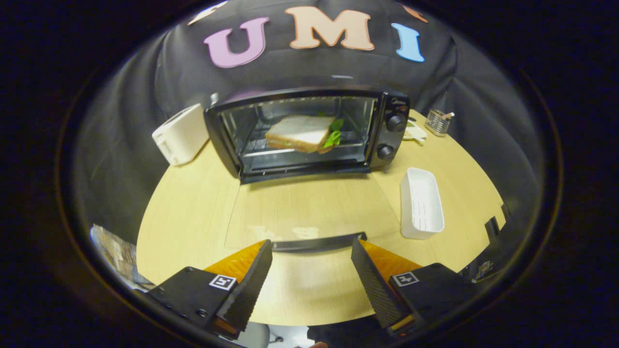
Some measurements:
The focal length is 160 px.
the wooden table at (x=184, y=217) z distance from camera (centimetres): 24.3
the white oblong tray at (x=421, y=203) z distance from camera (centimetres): 24.8
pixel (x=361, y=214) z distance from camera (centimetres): 24.5
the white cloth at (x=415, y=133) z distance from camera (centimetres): 43.3
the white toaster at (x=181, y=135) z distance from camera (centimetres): 32.5
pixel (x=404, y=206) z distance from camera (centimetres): 23.4
